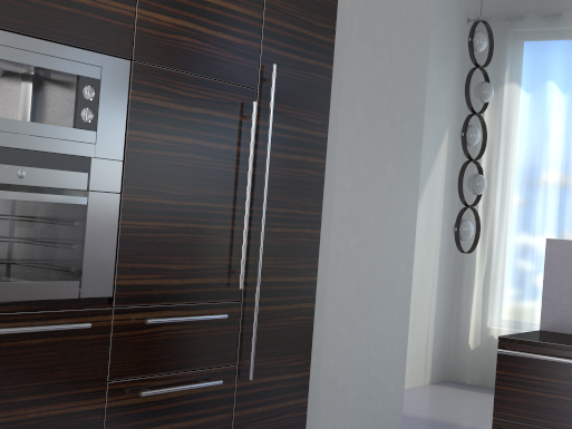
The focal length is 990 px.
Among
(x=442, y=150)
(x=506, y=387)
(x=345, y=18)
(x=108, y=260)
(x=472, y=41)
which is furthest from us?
(x=442, y=150)

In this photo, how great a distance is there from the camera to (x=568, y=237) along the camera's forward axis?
7667 millimetres

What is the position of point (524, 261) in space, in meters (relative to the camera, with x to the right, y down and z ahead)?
(1.93, 0.38, 7.88)

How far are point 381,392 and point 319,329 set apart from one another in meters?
0.81

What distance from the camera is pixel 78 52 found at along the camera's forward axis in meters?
3.84

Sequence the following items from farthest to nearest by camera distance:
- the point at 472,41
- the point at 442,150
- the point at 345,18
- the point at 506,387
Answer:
the point at 442,150
the point at 472,41
the point at 345,18
the point at 506,387

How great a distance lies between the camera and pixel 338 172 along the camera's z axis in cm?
537

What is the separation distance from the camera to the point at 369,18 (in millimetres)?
5527

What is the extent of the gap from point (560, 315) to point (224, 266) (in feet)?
5.28

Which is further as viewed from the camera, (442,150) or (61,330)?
(442,150)

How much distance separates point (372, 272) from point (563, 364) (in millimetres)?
1747

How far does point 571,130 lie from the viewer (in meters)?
7.68

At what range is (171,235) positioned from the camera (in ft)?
14.1

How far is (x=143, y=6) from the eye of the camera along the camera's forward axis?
409cm

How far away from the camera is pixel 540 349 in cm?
421

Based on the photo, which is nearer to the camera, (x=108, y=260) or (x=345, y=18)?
(x=108, y=260)

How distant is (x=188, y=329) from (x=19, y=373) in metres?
0.89

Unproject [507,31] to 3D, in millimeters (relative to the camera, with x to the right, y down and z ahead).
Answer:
(1842, -1522, 8076)

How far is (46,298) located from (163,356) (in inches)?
27.4

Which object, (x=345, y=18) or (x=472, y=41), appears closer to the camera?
(x=345, y=18)

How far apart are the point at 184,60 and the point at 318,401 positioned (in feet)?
6.79

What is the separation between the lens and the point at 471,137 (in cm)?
695

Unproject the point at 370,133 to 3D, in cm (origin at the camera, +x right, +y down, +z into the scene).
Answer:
(48, -46, 561)
